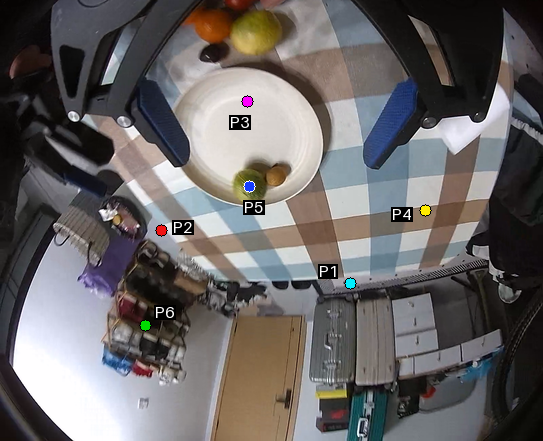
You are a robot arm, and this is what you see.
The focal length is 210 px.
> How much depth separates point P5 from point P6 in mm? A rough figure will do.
~999 mm
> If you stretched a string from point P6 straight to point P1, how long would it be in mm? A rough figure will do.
~1625 mm
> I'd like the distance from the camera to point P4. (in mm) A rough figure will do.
~296 mm
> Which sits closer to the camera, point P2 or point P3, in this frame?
Point P3
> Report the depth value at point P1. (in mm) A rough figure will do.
~1469 mm
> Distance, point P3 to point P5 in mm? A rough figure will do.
~108 mm
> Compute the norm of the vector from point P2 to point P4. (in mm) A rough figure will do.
~1417 mm
